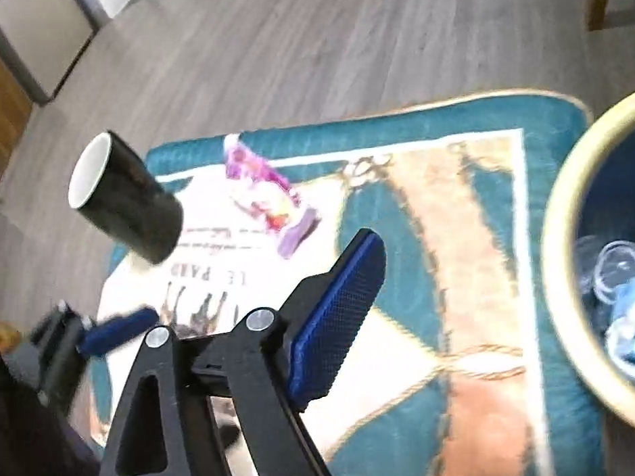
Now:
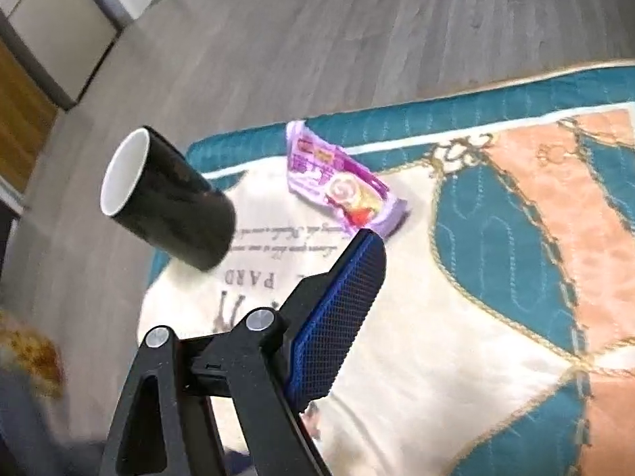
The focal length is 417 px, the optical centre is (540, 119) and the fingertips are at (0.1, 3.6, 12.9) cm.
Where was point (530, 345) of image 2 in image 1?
[405, 342]
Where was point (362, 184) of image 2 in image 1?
[281, 193]
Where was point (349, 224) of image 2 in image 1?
[270, 227]
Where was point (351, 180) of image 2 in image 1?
[273, 189]
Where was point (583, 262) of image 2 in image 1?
[455, 272]
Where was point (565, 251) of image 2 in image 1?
[440, 262]
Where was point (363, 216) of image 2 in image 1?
[281, 221]
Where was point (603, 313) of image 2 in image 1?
[467, 320]
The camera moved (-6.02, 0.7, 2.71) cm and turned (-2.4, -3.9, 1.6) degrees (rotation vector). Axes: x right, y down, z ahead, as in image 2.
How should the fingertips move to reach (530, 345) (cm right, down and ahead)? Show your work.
In image 1: (405, 342)
Lens distortion: too large to triangulate
Estimated depth ≈ 20.9 cm
Right of the camera ≈ -0.6 cm
Down from the camera ≈ 12.7 cm
From the fingertips = (right, down, depth) - fingertips = (-0.6, 12.7, 20.9) - (0.1, 3.6, 12.9) = (-0.7, 9.1, 8.0) cm
Between the fingers? no
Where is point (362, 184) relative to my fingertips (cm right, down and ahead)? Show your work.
In image 1: (281, 193)
Lens distortion: too large to triangulate
Estimated depth ≈ 27.1 cm
Right of the camera ≈ -12.5 cm
Down from the camera ≈ 4.6 cm
From the fingertips = (right, down, depth) - fingertips = (-12.5, 4.6, 27.1) - (0.1, 3.6, 12.9) = (-12.6, 1.0, 14.2) cm
Between the fingers? no
